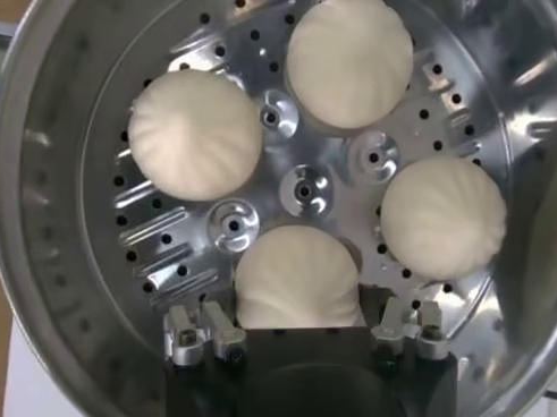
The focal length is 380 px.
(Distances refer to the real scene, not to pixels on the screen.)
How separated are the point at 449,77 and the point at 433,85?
12 millimetres

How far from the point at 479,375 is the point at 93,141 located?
0.875 ft

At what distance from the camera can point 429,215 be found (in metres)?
0.213

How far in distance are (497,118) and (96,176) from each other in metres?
0.259

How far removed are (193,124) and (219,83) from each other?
3.0 centimetres

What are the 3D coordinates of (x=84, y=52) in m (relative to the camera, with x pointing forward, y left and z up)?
(0.203, 0.103, 0.083)

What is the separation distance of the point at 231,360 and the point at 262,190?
0.395 feet

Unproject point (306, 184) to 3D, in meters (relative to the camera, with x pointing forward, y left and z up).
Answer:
(0.246, -0.019, 0.016)

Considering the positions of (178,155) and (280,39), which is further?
(280,39)

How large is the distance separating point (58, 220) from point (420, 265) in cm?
21.2

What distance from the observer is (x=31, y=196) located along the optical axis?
187 millimetres

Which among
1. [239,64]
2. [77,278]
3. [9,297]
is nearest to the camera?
[9,297]

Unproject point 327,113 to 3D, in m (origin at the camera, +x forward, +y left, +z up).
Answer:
(0.227, -0.030, 0.057)

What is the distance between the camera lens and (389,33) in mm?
204

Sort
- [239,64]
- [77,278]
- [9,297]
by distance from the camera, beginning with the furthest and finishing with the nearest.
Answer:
[239,64], [77,278], [9,297]

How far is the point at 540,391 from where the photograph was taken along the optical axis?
18.2 centimetres

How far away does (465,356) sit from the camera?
0.224 metres

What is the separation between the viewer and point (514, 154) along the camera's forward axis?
23.0 cm

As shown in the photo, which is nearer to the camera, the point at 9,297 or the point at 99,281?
the point at 9,297

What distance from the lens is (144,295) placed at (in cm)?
24.2

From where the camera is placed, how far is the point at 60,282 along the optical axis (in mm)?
198

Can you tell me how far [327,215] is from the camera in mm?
248
